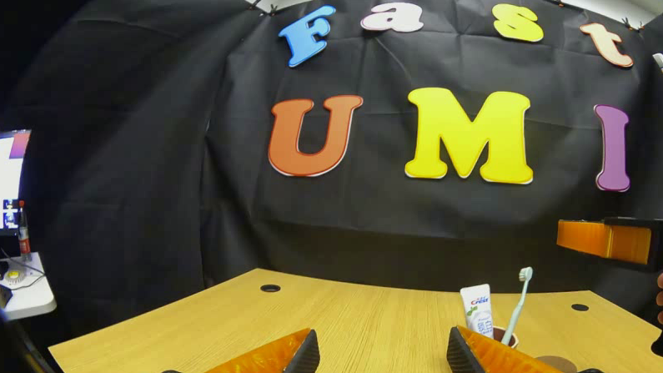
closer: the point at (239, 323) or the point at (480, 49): The point at (239, 323).
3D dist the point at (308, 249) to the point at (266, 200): 206 millimetres.
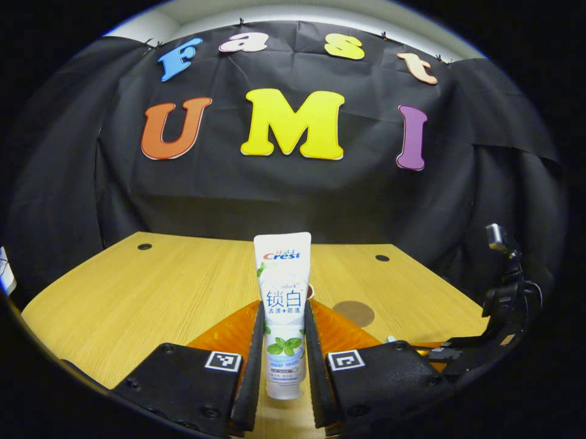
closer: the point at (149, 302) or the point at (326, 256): The point at (149, 302).
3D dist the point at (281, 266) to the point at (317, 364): 83 millimetres.
